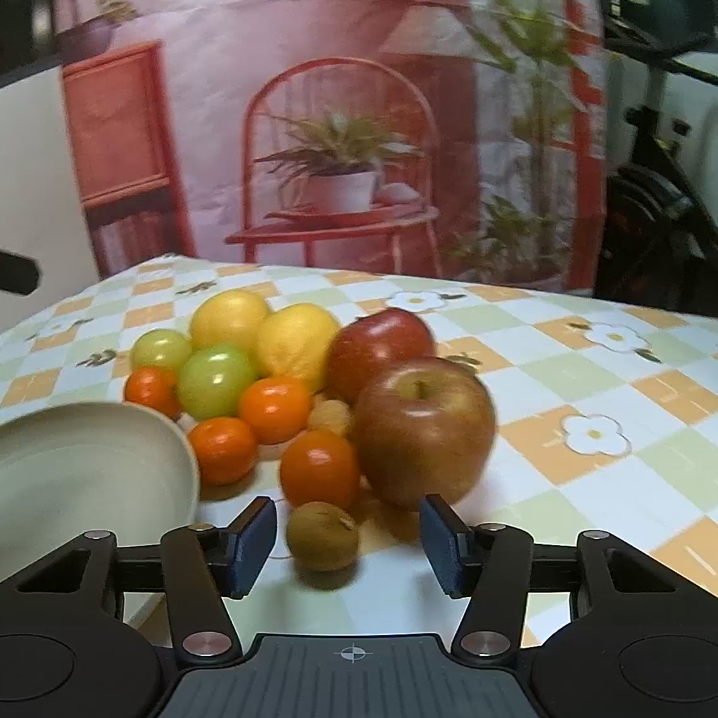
The range from the camera to the orange at (223,444) is 22.0 cm.
The breadth of the small pale knobbly fruit at (321,533) is about 2.7 cm.
The actual distance between the red apple at (392,336) and the orange at (223,444) is close to 9.8 cm.
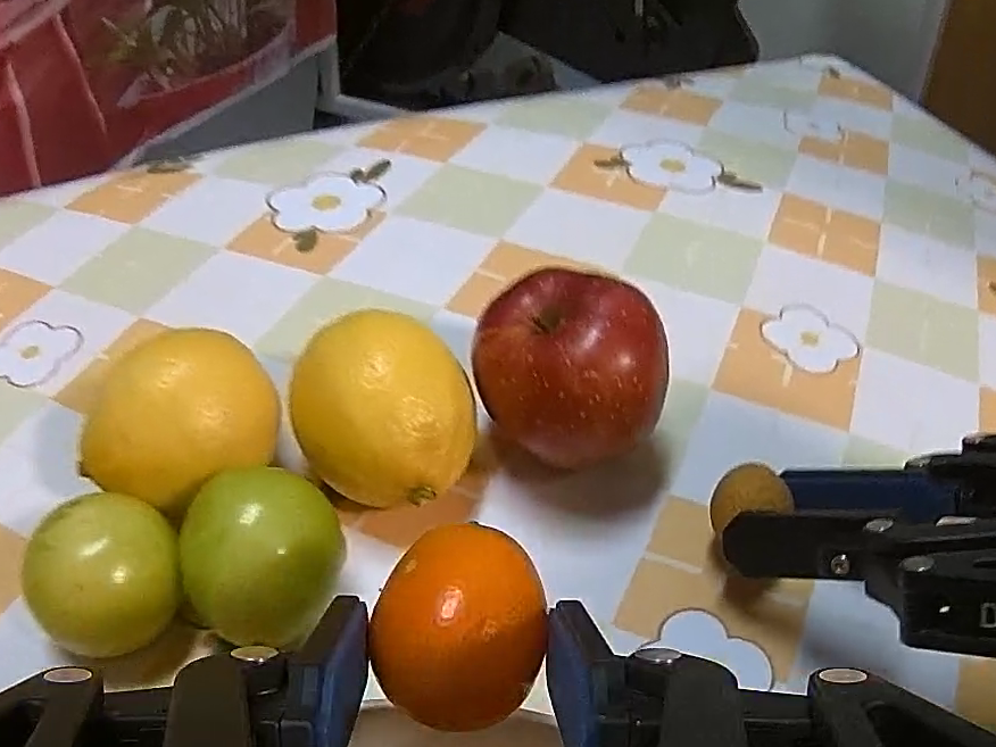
The range from the camera to the red apple is 24.3 cm.
The breadth of the red apple is about 5.9 cm.
The actual distance between the red apple at (567,354) and the orange at (459,611) is close to 11.3 cm.
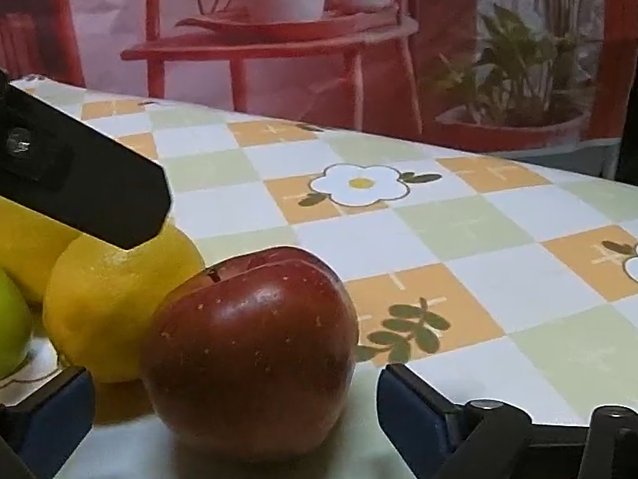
The range from the camera to the red apple at (248,355) is 14.0 cm.
